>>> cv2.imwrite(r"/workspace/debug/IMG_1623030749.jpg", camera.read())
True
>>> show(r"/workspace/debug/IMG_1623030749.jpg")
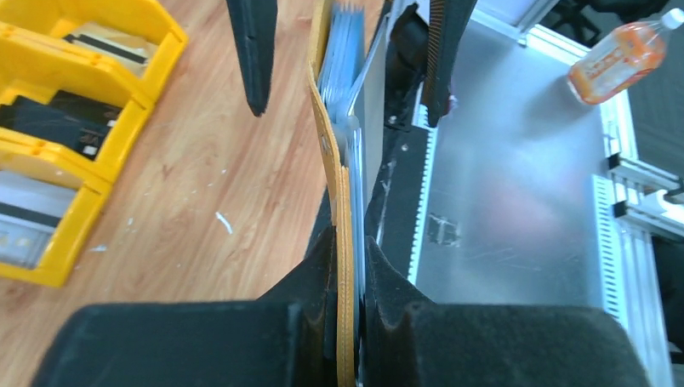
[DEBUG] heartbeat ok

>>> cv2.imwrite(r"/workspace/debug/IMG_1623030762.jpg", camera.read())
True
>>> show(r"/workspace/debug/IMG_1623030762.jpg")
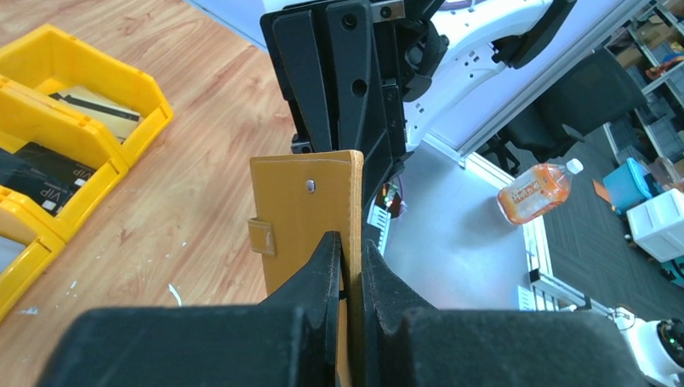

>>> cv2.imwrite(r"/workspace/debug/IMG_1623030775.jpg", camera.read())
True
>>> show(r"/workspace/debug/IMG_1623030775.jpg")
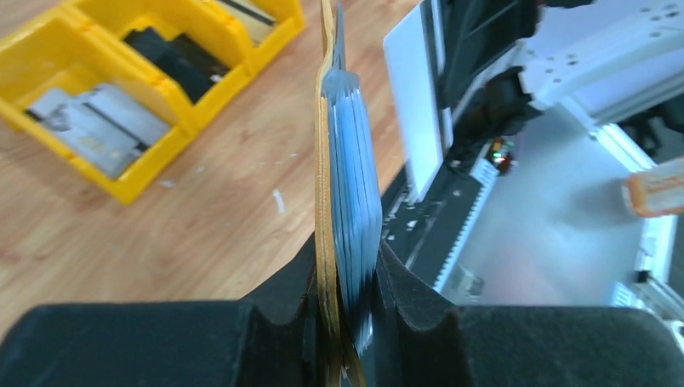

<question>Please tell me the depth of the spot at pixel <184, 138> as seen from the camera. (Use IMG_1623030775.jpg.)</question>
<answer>Close to 17 in.</answer>
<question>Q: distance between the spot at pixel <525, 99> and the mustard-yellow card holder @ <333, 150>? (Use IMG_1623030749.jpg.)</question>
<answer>Around 29 in.</answer>
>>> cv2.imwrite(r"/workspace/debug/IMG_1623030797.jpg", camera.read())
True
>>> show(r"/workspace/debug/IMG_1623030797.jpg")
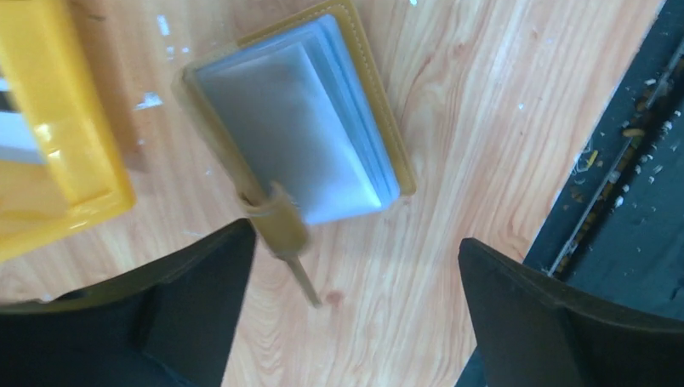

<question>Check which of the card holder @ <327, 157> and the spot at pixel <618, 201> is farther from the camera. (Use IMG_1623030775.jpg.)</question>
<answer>That's the spot at pixel <618, 201>.</answer>
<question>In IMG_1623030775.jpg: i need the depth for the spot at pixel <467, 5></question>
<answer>7 in from the camera.</answer>
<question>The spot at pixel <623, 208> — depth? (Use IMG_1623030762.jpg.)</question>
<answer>137 in, roughly.</answer>
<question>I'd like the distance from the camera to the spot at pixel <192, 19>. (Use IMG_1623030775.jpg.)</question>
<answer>It's about 19 in away.</answer>
